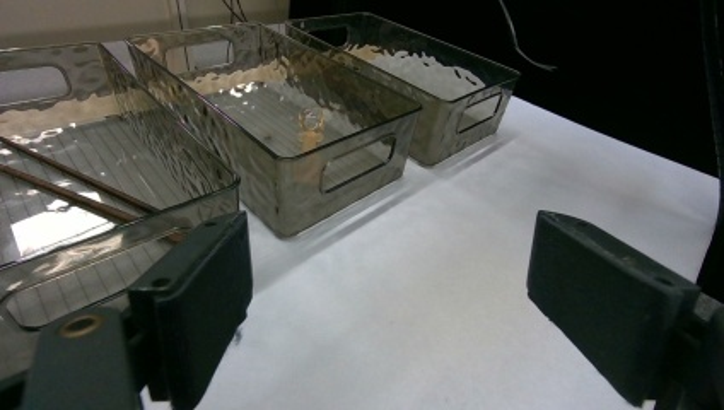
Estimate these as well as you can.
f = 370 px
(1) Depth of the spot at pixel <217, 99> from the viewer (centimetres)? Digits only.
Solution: 44.2
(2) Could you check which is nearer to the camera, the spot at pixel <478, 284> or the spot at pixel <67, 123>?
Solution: spot at pixel <478, 284>
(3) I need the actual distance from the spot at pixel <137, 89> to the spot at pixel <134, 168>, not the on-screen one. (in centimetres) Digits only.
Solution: 6.8
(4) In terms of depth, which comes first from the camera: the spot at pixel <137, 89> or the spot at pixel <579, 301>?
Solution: spot at pixel <579, 301>
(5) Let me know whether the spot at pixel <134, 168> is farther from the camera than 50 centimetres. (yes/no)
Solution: no
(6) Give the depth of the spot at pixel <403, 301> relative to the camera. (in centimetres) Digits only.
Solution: 26.0
